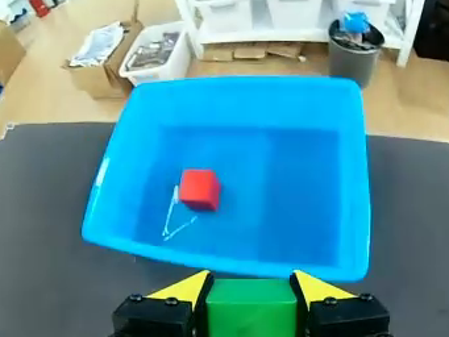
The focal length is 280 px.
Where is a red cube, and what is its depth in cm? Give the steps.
Pixel: (198, 183)
Opposite edges: (179, 189), (219, 189)
Span in pixels = 219 - 179 = 40 px
Real span ≈ 3.6 cm
Depth = focal length · real span / span in pixels = 280 · 3.6 / 40 = 25.2 cm
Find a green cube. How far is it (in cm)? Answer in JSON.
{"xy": [250, 311], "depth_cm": 8.8}
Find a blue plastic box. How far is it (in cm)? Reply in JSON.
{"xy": [283, 140], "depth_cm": 28.8}
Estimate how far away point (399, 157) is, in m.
0.27
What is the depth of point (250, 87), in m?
0.25
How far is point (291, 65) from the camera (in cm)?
134.3
